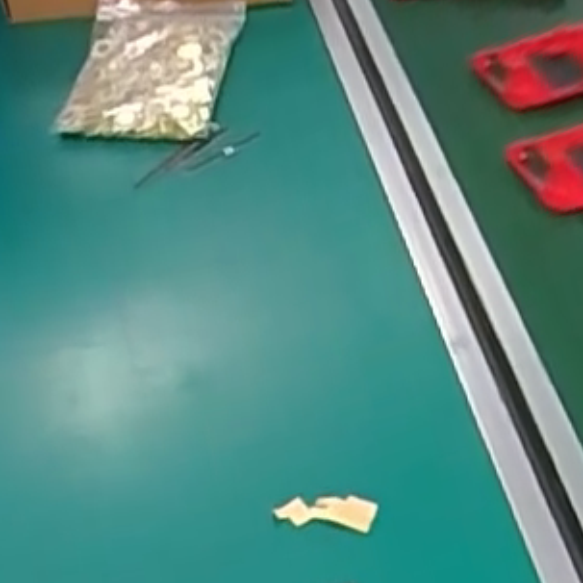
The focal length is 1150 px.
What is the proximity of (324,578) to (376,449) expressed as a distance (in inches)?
6.23

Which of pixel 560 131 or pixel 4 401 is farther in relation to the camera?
pixel 4 401

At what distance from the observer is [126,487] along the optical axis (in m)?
1.028

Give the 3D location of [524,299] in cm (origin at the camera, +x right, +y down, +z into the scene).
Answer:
(13.6, 0.6, 69.0)

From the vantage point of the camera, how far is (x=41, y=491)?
1.053 meters

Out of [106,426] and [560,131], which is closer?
[560,131]

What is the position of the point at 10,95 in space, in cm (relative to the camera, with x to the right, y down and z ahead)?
(-19.9, -13.7, 82.0)

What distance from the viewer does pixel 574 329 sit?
0.707 meters

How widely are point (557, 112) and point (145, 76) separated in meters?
0.246

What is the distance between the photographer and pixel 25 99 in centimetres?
82.4

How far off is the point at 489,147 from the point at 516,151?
29 millimetres

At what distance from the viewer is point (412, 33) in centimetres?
84.4

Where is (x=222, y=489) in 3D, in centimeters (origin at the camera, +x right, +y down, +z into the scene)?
(-6.1, 17.5, 100.0)

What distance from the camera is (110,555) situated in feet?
3.493

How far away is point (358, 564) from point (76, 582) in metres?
0.281

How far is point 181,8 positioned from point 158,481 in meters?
0.429

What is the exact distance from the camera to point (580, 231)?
2.183 ft

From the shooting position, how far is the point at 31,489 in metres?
1.055

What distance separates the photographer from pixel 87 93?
74.5 centimetres

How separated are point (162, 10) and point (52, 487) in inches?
18.44
